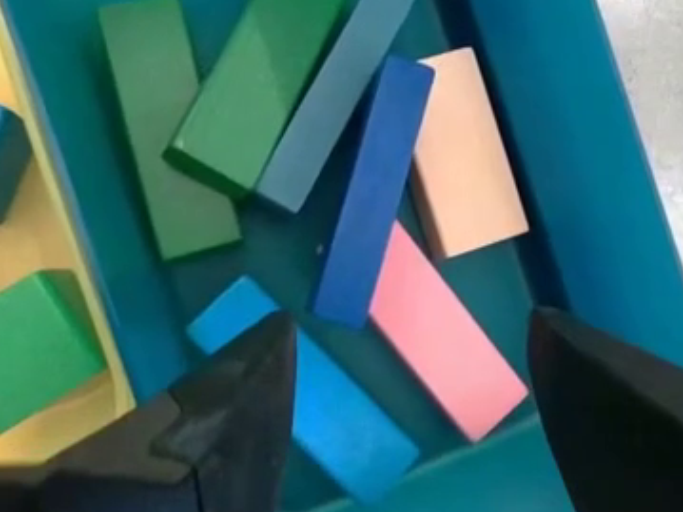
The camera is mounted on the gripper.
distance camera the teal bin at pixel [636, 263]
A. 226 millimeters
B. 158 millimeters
B
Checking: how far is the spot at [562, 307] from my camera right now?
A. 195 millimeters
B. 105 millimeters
A
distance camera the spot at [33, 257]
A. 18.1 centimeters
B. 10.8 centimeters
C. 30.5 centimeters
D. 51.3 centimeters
A
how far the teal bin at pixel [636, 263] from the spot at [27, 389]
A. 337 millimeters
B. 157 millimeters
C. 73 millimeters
B
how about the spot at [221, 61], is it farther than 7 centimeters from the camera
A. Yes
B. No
A
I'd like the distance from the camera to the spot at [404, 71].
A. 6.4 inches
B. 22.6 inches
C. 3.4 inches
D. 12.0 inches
A
